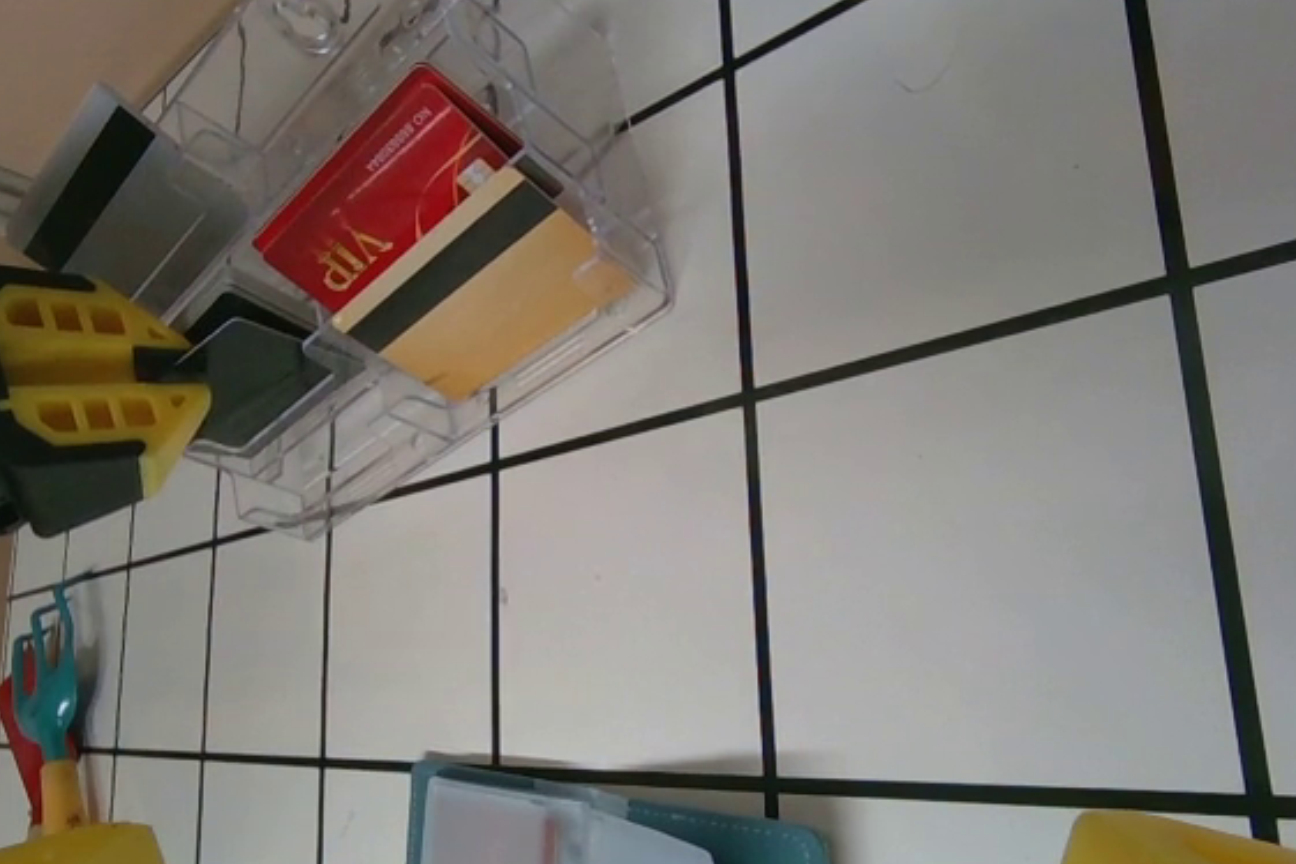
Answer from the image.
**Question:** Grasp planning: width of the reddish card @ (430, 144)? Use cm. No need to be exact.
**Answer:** About 3 centimetres

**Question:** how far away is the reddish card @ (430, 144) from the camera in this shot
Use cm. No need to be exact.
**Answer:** About 25 centimetres

